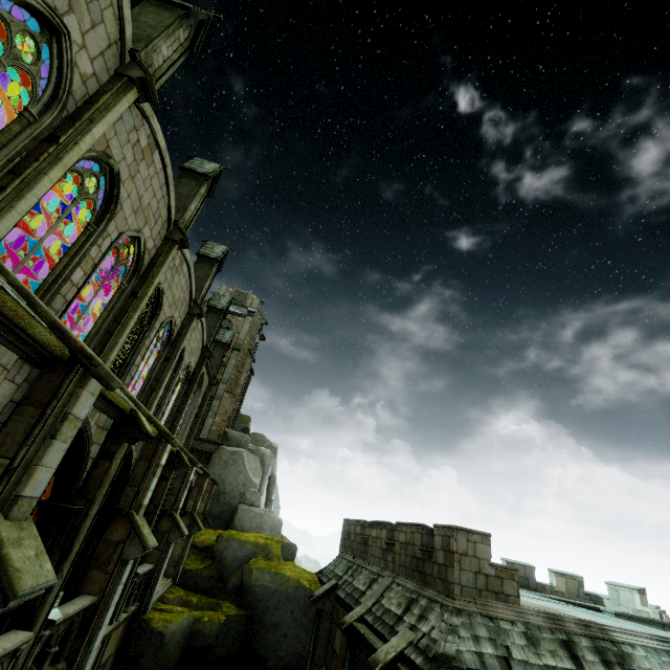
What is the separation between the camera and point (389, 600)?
12391 millimetres

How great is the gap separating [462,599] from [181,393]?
1921 cm

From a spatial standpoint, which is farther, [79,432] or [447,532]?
[447,532]

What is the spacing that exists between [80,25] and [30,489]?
30.7 feet

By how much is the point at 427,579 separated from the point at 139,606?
36.1 feet

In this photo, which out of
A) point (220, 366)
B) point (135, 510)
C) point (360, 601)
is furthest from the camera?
point (220, 366)

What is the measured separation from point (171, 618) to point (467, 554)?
39.1ft

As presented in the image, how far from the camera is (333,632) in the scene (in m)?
15.2

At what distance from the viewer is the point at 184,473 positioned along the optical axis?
50.1 ft

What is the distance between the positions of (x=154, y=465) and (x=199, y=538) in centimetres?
1603

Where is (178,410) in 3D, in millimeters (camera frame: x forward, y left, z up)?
(22141, 10344, -5016)

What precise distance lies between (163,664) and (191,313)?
50.2ft

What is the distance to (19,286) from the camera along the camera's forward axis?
5.44 m

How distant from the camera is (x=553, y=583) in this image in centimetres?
2420

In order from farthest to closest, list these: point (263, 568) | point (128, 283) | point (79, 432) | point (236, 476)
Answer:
point (236, 476) > point (263, 568) > point (128, 283) > point (79, 432)

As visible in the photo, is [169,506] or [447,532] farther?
[169,506]

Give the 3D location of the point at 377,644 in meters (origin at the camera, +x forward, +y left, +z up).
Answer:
(10.38, -1.31, -9.59)

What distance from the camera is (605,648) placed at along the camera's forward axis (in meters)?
9.77

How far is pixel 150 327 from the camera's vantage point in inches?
586

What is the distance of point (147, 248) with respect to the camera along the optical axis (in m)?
12.7

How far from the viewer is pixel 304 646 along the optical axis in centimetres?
1730

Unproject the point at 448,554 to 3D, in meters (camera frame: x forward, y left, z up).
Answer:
(10.71, -3.63, -7.01)

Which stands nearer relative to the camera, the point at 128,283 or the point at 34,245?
the point at 34,245
